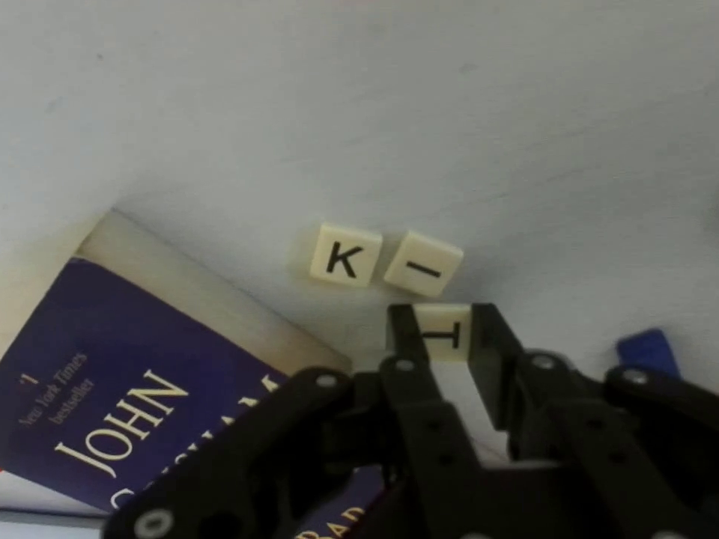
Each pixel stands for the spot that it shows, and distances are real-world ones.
how far the spot at x=167, y=205 from the spot at x=161, y=508
9.5 cm.
Quick one: depth of the spot at x=548, y=418?
10.4 cm.
Which sits in front relative to the camera, the spot at x=283, y=403 or the spot at x=434, y=318?
The spot at x=283, y=403.
I'd like the distance from the camera to the spot at x=527, y=234.
16.3 cm.
Estimate how far from the lens the spot at x=622, y=23 is.
13.0 cm.
Give me the range from the camera to the spot at x=167, y=205.
15.7 cm.
From this vantage point, how far off is the spot at x=161, y=508?
8.3 cm.
Length of the straight line joining the spot at x=283, y=403 and the spot at x=622, y=23?
11.6 cm.
